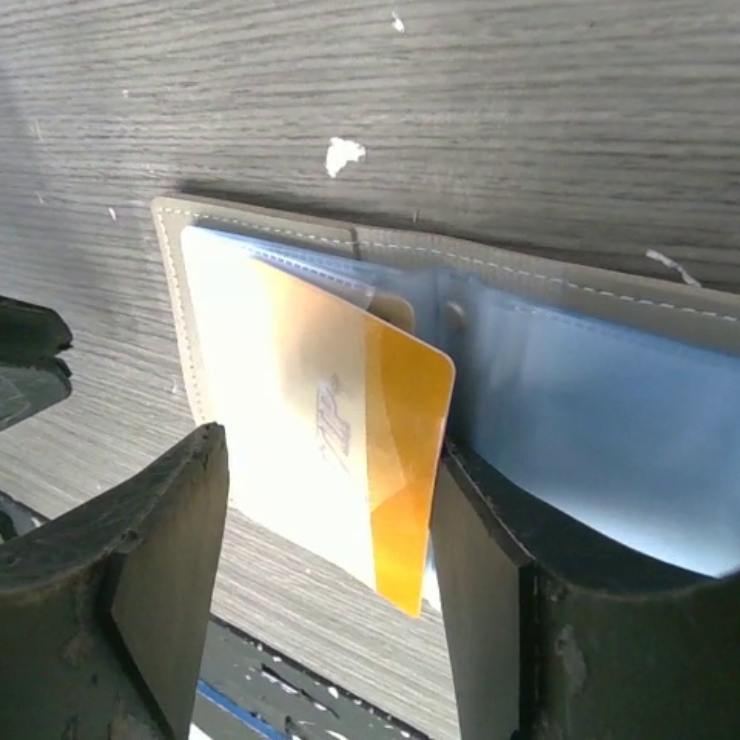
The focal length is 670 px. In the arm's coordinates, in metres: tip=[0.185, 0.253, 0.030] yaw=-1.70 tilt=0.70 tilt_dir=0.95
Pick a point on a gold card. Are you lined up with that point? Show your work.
Gold card: pixel (324, 389)
Spot straight below the gripper: (346, 431)
Offset right in the picture ≈ -0.007 m
Offset up in the picture ≈ 0.008 m
Picture right, in the arm's axes = (cos(yaw), sin(yaw)) = (cos(-1.70), sin(-1.70)) = (-0.129, -0.992)
Picture up, in the arm's axes = (-sin(yaw), cos(yaw)) = (0.992, -0.129)
Move = offset right · picture right + offset up · picture up = -0.007 · (-0.129, -0.992) + 0.008 · (0.992, -0.129) = (0.009, 0.006) m
New position = tip + move = (0.185, 0.253) + (0.009, 0.006) = (0.194, 0.259) m
Distance to move = √(0.009² + 0.006²) = 0.011 m
Lined up (within 0.02 m)? 0.011 < 0.02, so yes
